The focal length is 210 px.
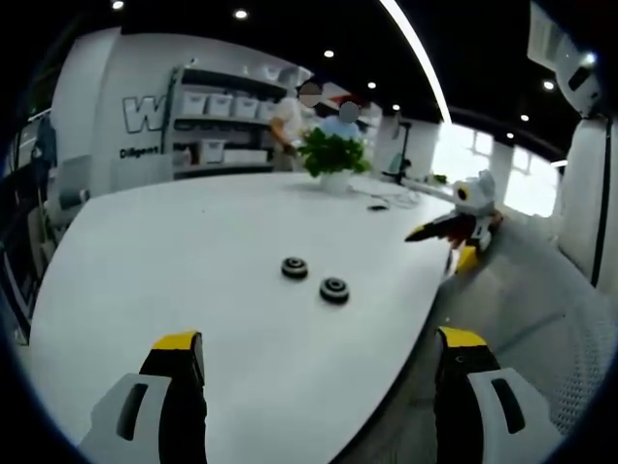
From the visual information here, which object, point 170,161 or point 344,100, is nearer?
point 170,161

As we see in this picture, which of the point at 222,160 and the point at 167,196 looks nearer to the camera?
the point at 167,196

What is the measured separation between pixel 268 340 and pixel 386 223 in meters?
0.564

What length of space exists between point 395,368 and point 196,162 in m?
2.569

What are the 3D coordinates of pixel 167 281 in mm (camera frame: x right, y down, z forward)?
(-217, 74, 257)

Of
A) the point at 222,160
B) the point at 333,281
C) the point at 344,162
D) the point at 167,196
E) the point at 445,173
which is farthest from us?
the point at 445,173

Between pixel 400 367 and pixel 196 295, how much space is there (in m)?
0.275

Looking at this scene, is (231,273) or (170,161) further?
(170,161)

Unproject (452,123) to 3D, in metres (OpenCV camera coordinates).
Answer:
(3.560, -2.784, 3.745)

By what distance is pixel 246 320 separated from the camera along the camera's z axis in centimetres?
22.7

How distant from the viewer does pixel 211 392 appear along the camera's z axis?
0.131 metres

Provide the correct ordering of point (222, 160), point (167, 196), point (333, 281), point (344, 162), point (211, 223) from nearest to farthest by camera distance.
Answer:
point (333, 281), point (211, 223), point (167, 196), point (344, 162), point (222, 160)

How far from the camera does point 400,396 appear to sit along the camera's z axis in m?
0.154

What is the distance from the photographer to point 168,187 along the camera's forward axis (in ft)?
2.597

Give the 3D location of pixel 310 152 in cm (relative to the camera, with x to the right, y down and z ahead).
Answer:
(0.5, -37.2, 91.6)

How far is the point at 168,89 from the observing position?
5.100 ft

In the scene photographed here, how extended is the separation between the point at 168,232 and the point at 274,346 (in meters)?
0.374

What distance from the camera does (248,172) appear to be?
114.27 inches

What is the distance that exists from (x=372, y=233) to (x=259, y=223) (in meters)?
0.303

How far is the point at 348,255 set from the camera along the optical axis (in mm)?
417

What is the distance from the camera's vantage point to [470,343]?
2.69 inches

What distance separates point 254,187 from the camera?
0.898 m

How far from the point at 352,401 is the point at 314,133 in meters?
0.994
